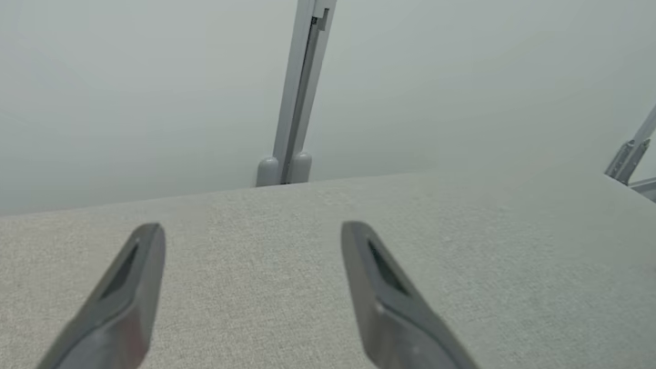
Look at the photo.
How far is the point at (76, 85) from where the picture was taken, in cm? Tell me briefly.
The point at (76, 85) appears at a camera distance of 56.9 cm.

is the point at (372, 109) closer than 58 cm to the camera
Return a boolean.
False

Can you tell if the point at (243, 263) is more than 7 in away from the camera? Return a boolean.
True

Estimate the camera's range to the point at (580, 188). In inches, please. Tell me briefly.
From where the picture was taken, the point at (580, 188) is about 26.7 in away.

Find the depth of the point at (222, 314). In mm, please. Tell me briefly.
From where the picture was taken, the point at (222, 314) is about 348 mm away.

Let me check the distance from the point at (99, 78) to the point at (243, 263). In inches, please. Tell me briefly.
The distance separating the point at (99, 78) and the point at (243, 263) is roughly 14.5 in.

